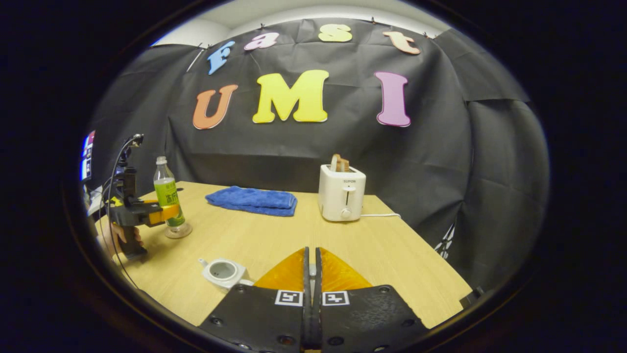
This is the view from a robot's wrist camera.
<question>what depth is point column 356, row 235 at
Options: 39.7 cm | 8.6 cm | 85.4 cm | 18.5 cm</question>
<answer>39.7 cm</answer>
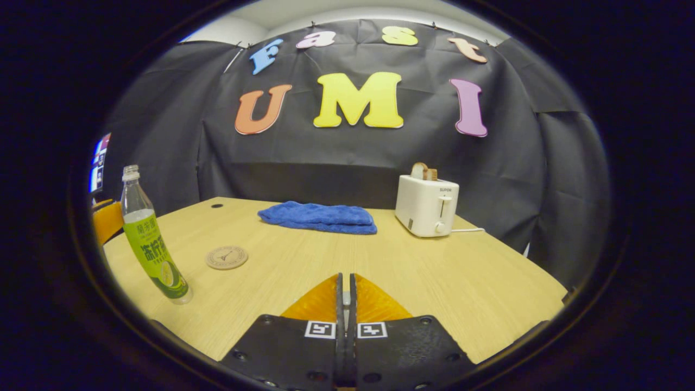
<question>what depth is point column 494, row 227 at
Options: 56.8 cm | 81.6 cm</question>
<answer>56.8 cm</answer>
